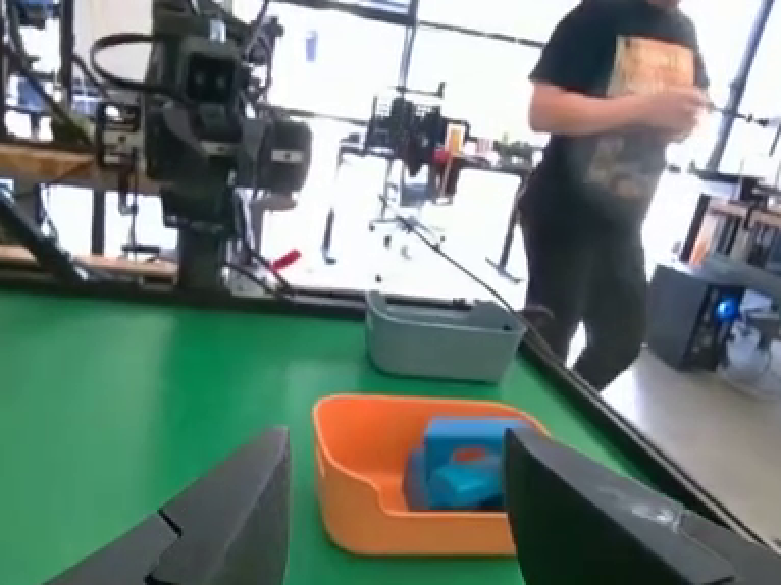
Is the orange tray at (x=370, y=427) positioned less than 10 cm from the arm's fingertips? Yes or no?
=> no
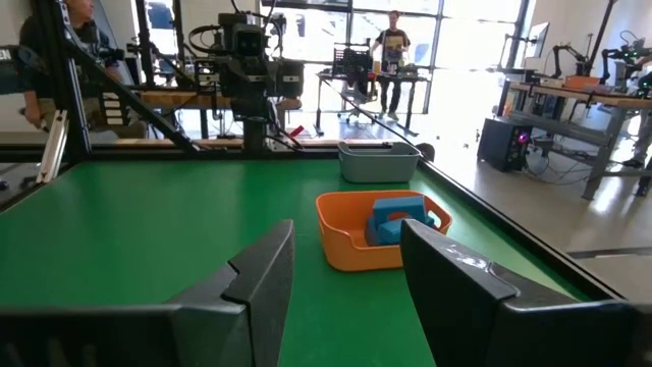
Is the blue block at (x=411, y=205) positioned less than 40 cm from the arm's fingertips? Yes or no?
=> yes
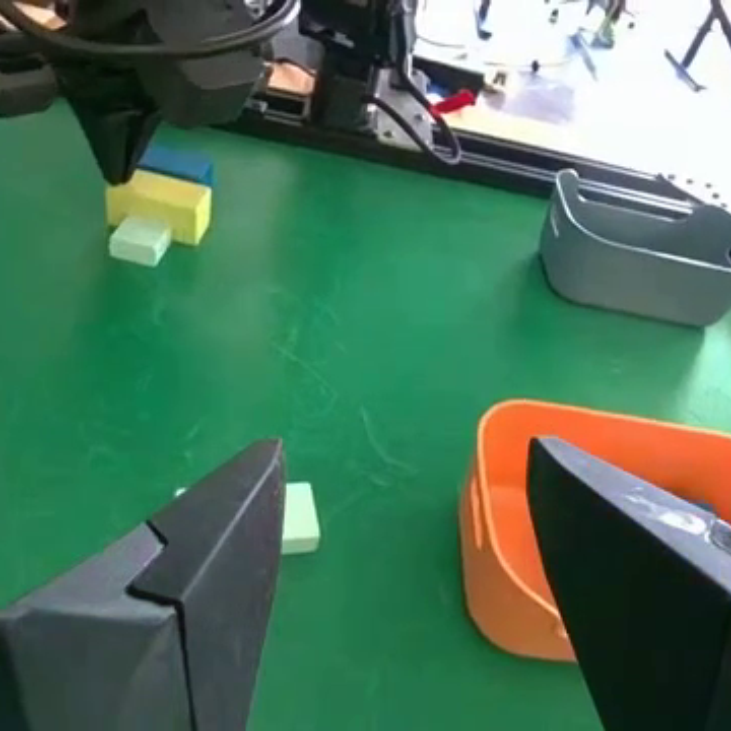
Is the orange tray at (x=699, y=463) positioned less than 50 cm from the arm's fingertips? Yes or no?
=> yes
